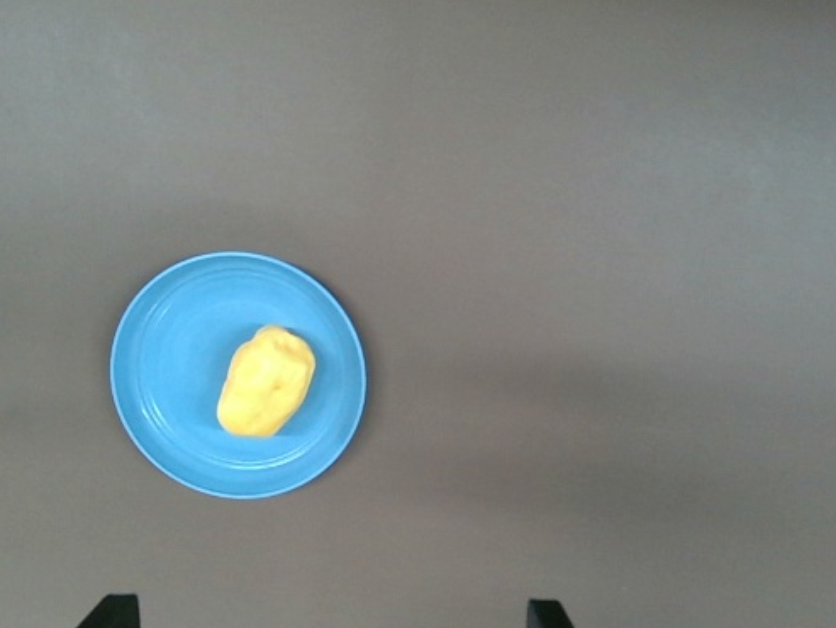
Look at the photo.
Which object has the smaller footprint in reality, the blue plate near <187, 319> or the yellow potato near <270, 370>? The yellow potato
Should the yellow potato near <270, 370> go left or right if it is to be horizontally centred in this photo? Right
Where the blue plate near <187, 319> currently is, that's where the yellow potato near <270, 370> should go; what's the move in the camera's left/right, up/down and forward/back directions? Left: 7.2 cm / up: 4.0 cm / forward: 3.8 cm
